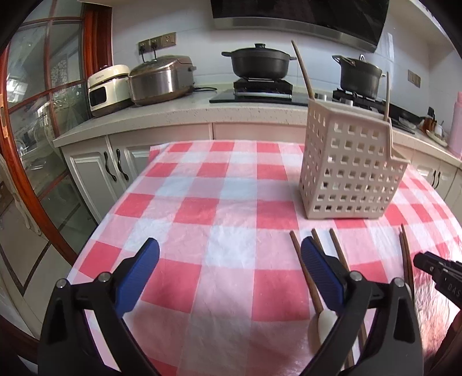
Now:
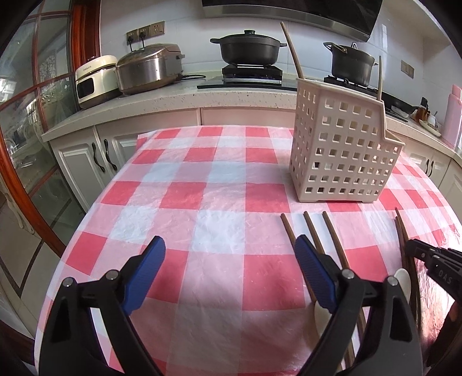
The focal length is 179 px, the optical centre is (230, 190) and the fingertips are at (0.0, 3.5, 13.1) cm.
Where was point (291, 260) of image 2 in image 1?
[298, 275]
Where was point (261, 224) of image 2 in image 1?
[271, 240]
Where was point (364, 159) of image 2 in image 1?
[370, 178]
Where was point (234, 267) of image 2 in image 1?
[245, 281]
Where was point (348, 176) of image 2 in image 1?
[354, 194]
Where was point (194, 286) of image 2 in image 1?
[207, 297]
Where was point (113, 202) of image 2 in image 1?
[127, 214]
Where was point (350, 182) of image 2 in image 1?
[356, 200]
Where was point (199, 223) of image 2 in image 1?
[212, 239]
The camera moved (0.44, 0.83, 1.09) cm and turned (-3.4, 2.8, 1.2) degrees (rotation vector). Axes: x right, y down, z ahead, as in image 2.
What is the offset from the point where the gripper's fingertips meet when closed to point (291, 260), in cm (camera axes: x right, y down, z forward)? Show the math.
Match in image 1: (298, 275)
Lens distortion: too large to triangulate
Depth by eye: about 16.2 cm
Right of the camera: about 6.2 cm
Down from the camera: about 7.0 cm
Offset = (right, down, depth) - fingertips = (6.2, 7.0, 16.2) - (0.0, 3.5, 13.1) = (6.2, 3.5, 3.1) cm
Would the fingertips close on that exact spot? no
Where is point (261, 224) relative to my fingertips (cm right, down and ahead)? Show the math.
Match in image 1: (271, 240)
Lens distortion: small
Without the rotation = (271, 240) rotated by (3.4, -2.8, -1.2) degrees = (262, 228)
Disparity in y = 228 - 224 = 4 px, too small to triangulate
Depth by eye: about 20.0 cm
Right of the camera = (x - centre x) * depth / focal length = (261 - 230) * 20.0 / 179 = 3.5 cm
Down from the camera = (y - centre y) * depth / focal length = (224 - 190) * 20.0 / 179 = 3.8 cm
Offset = (right, down, depth) - fingertips = (3.5, 3.8, 20.0) - (0.0, 3.5, 13.1) = (3.5, 0.3, 6.9) cm
Would the fingertips close on that exact spot? no
